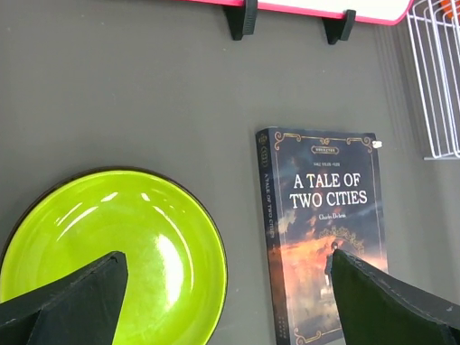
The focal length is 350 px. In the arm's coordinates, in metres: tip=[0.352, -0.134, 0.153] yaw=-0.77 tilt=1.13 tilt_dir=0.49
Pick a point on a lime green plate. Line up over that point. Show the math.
Lime green plate: at (135, 213)
Where the gripper would land: (133, 266)
Offset right in the picture ≈ -0.002 m
Offset up in the picture ≈ 0.038 m
Picture right, in the arm's axes = (cos(yaw), sin(yaw)) = (cos(-0.77), sin(-0.77)) = (0.718, -0.696)
Picture up, in the arm's axes = (-sin(yaw), cos(yaw)) = (0.696, 0.718)
Move = offset right × picture right + offset up × picture up = -0.002 × (0.718, -0.696) + 0.038 × (0.696, 0.718) = (0.025, 0.029) m
Goal = tip + move = (0.352, -0.134) + (0.025, 0.029) = (0.377, -0.105) m
Distance to move = √(0.025² + 0.029²) = 0.038 m
Lined up to begin with (within 0.02 m)? 0.038 ≥ 0.02, so no
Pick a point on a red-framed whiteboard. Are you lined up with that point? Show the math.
Red-framed whiteboard: at (388, 11)
Where the gripper would land: (133, 266)
Offset right in the picture ≈ 0.284 m
Offset up in the picture ≈ 0.303 m
Picture right, in the arm's axes = (cos(yaw), sin(yaw)) = (cos(-0.77), sin(-0.77)) = (0.718, -0.696)
Picture up, in the arm's axes = (-sin(yaw), cos(yaw)) = (0.696, 0.718)
Move = offset right × picture right + offset up × picture up = 0.284 × (0.718, -0.696) + 0.303 × (0.696, 0.718) = (0.415, 0.020) m
Goal = tip + move = (0.352, -0.134) + (0.415, 0.020) = (0.767, -0.114) m
Distance to move = √(0.415² + 0.020²) = 0.415 m
Lined up (within 0.02 m)? 0.415 ≥ 0.02, so no
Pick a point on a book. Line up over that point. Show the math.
Book: at (320, 175)
Where the gripper would land: (133, 266)
Offset right in the picture ≈ 0.180 m
Offset up in the picture ≈ 0.090 m
Picture right, in the arm's axes = (cos(yaw), sin(yaw)) = (cos(-0.77), sin(-0.77)) = (0.718, -0.696)
Picture up, in the arm's axes = (-sin(yaw), cos(yaw)) = (0.696, 0.718)
Move = offset right × picture right + offset up × picture up = 0.180 × (0.718, -0.696) + 0.090 × (0.696, 0.718) = (0.192, -0.061) m
Goal = tip + move = (0.352, -0.134) + (0.192, -0.061) = (0.544, -0.195) m
Distance to move = √(0.192² + (-0.061)²) = 0.201 m
Lined up to begin with (within 0.02 m)? 0.201 ≥ 0.02, so no
